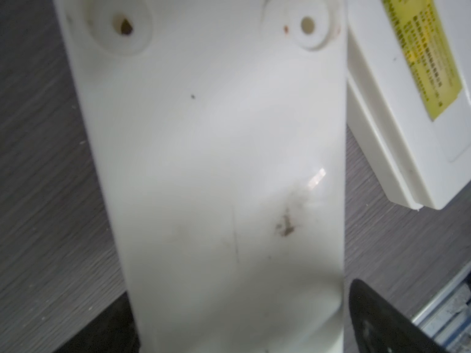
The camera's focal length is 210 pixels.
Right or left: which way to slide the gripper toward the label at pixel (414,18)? I'd say right.
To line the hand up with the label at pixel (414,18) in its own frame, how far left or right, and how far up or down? It's 8.4 cm right and 10.8 cm up in the gripper's frame.
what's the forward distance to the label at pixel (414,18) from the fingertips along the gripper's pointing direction The label at pixel (414,18): 6.1 cm.
